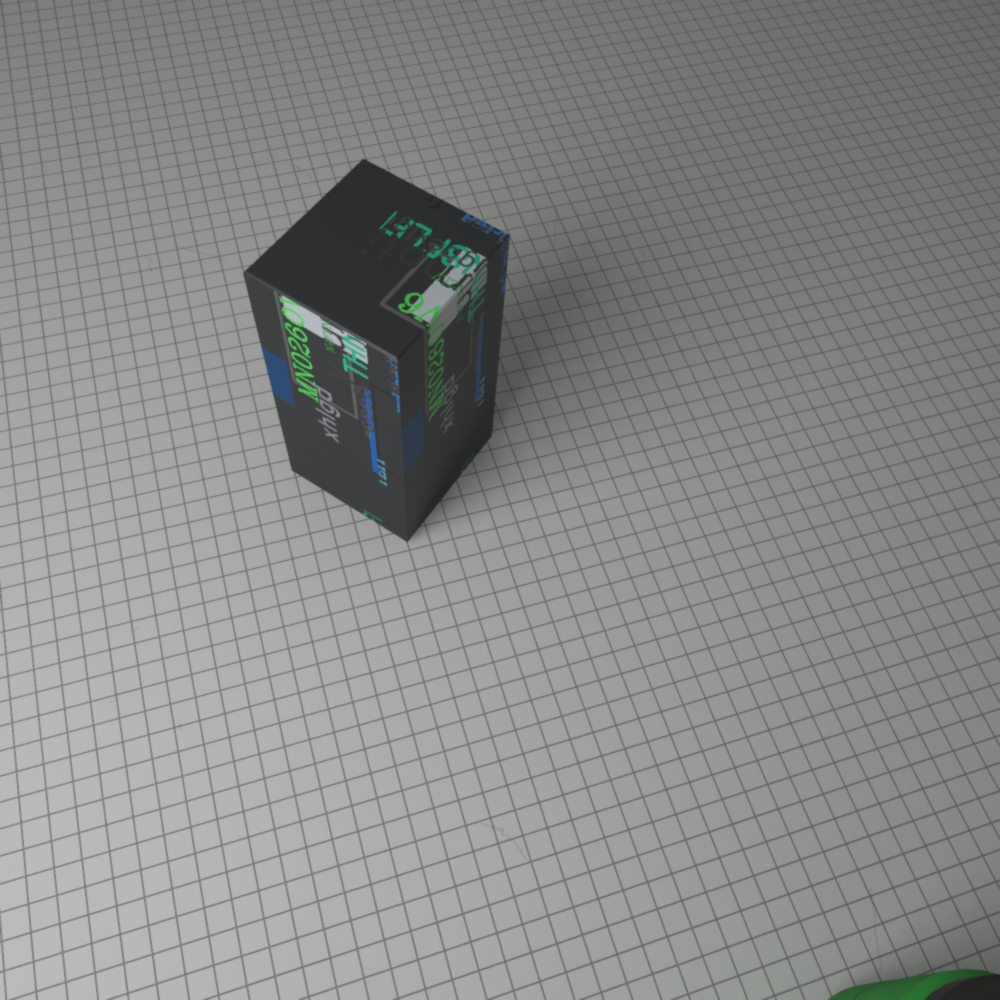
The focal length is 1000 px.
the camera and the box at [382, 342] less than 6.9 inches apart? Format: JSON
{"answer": false}
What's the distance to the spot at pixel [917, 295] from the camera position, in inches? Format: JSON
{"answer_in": 21.1}
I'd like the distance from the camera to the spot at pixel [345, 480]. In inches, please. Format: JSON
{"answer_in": 17.0}
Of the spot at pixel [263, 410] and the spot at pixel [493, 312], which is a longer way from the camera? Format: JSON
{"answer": "spot at pixel [263, 410]"}
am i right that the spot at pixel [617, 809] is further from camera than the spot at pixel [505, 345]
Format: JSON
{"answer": false}
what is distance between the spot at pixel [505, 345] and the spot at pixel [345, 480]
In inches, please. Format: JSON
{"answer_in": 4.8}
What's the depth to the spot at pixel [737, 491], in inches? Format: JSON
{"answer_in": 18.5}
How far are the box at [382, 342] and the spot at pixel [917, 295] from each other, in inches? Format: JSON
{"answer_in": 13.2}
